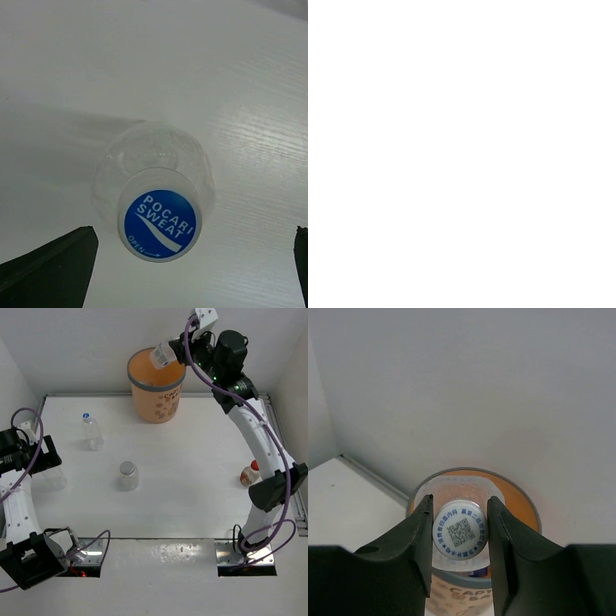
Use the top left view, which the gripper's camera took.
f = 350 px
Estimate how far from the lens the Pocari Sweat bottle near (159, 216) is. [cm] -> 11.8 cm
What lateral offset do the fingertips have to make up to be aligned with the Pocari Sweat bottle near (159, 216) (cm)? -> 1.0 cm left
